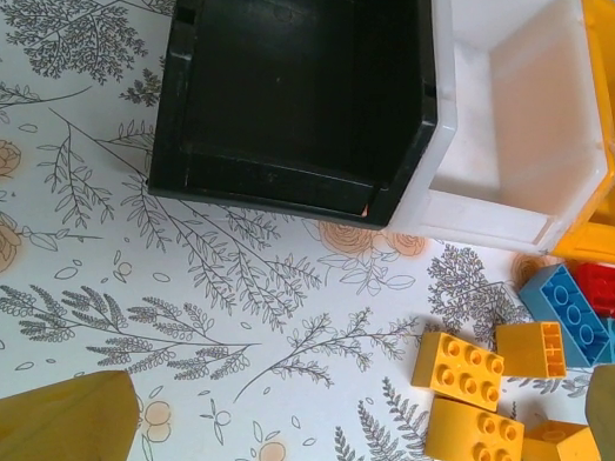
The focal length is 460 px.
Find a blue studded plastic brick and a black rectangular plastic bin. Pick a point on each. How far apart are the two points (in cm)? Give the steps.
Blue studded plastic brick: at (553, 296), depth ≈ 30.2 cm
Black rectangular plastic bin: at (299, 101), depth ≈ 27.5 cm
Offset across the image ≈ 20.5 cm
Depth offset = 30.2 - 27.5 = 2.7 cm
Straight-line distance = √(offset across the image² + depth offset²) = √(20.5² + 2.7²) = 20.7 cm
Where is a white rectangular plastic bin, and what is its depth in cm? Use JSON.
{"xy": [506, 179], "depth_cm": 33.3}
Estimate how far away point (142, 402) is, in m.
0.203
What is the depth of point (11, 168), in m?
0.204
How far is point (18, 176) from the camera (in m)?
0.204
